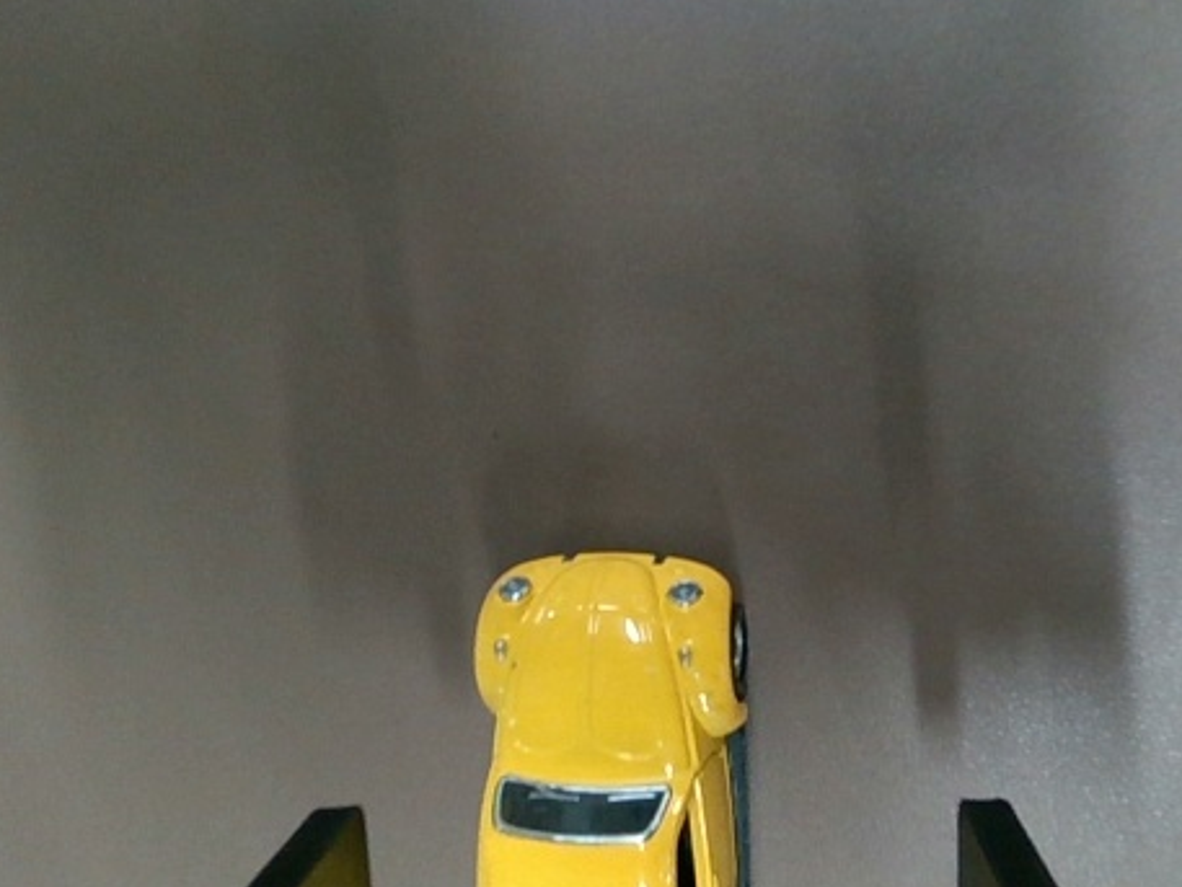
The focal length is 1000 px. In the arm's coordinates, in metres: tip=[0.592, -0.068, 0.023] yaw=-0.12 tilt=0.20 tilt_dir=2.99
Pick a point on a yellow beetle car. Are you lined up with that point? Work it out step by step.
Yellow beetle car: pixel (606, 826)
Where the gripper would land: (667, 815)
Gap right in the image ≈ -0.006 m
Gap up in the image ≈ 0.005 m
Image right, in the arm's axes = (cos(yaw), sin(yaw)) = (cos(-0.12), sin(-0.12)) = (0.993, -0.120)
Image up, in the arm's axes = (-sin(yaw), cos(yaw)) = (0.120, 0.993)
Move = gap right · image right + gap up · image up = -0.006 · (0.993, -0.120) + 0.005 · (0.120, 0.993) = (-0.005, 0.006) m
New position = tip + move = (0.592, -0.068) + (-0.005, 0.006) = (0.587, -0.062) m
Length of the move = √((-0.005)² + 0.006²) = 0.008 m
Lined up (within 0.02 m)? 0.008 < 0.02, so yes
